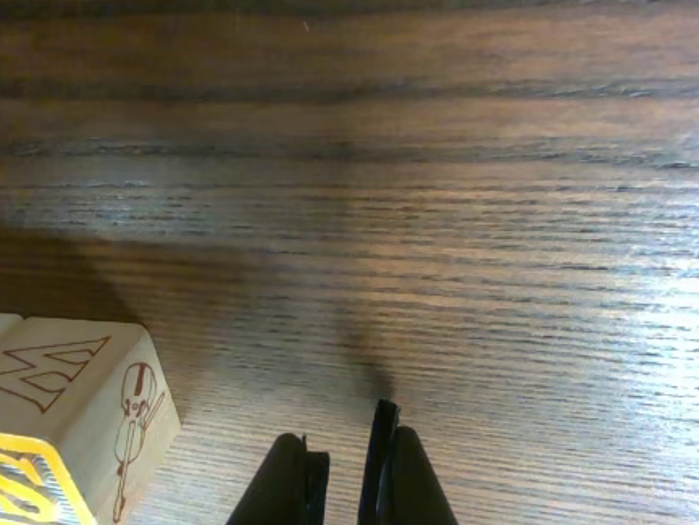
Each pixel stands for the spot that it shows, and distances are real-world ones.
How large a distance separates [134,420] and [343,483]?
48mm

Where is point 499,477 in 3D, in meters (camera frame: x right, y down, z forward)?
(0.030, 0.043, 0.106)

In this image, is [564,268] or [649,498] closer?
[564,268]

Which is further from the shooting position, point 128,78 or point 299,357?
point 299,357

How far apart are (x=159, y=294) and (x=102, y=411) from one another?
0.077 feet

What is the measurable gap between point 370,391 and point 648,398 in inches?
1.85

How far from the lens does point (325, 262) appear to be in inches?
3.46

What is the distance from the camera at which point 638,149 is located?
0.07 meters

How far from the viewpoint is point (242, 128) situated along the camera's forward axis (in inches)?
3.09

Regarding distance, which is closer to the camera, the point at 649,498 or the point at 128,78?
the point at 128,78

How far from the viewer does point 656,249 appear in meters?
0.08

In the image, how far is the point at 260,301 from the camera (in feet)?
0.31

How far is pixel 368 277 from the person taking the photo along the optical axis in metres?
0.09

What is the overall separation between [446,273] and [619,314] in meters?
0.03

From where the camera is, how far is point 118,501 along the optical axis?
0.306 ft

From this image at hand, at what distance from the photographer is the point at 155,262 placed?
9.5 centimetres

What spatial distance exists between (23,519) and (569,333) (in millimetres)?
101

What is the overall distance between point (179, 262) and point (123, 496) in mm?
46

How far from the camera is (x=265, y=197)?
0.08 m

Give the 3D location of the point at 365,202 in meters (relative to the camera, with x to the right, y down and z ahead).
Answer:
(0.002, -0.009, 0.081)

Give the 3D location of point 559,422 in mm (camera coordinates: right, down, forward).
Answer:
(37, 29, 96)
